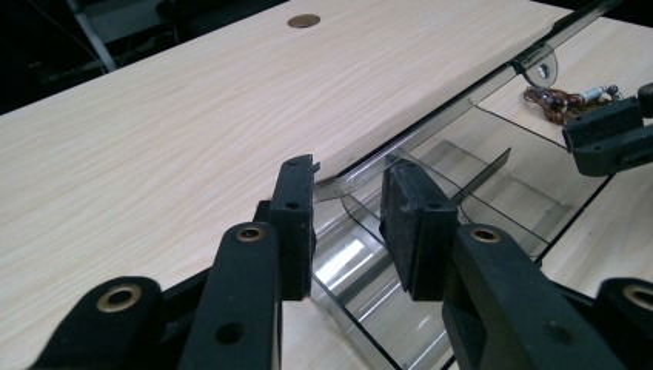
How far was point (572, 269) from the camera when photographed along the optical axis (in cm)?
21.1

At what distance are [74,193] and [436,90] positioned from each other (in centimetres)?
35.9

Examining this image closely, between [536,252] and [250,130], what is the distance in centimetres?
26.1

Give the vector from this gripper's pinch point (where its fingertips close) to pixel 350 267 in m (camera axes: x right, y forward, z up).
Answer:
(0.006, 0.111, -0.053)

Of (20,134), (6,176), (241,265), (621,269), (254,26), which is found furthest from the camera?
(254,26)

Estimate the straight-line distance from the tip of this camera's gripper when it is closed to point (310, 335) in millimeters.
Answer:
124

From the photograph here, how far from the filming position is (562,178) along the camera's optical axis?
231 millimetres

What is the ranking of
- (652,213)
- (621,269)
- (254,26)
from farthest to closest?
(254,26) → (652,213) → (621,269)

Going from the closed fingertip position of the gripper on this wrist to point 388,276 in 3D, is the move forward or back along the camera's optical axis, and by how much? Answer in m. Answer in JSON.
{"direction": "forward", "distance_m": 0.104}

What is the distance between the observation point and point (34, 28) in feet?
4.87

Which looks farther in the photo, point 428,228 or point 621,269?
point 621,269

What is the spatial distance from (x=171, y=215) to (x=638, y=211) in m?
0.35

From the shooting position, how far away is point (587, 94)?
0.29 meters

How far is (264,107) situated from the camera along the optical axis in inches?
14.00

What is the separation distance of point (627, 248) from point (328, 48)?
14.21 inches

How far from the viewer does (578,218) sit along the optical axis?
0.765 feet

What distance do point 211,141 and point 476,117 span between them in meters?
0.24

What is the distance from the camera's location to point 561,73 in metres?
0.35

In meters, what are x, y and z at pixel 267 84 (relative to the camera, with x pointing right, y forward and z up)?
(-0.069, 0.386, 0.117)

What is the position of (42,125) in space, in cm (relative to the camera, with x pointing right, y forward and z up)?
(-31.5, 36.7, 6.6)

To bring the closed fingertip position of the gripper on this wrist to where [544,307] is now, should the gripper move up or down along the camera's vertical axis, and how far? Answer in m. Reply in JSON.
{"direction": "down", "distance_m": 0.017}

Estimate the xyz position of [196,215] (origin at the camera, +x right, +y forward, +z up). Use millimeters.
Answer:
(-103, 265, -24)

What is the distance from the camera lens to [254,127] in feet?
1.10

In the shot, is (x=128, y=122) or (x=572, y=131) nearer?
(x=572, y=131)

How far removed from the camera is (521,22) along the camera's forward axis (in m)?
0.44

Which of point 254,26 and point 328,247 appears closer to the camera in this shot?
point 328,247

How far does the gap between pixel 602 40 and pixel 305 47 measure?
1.164 ft
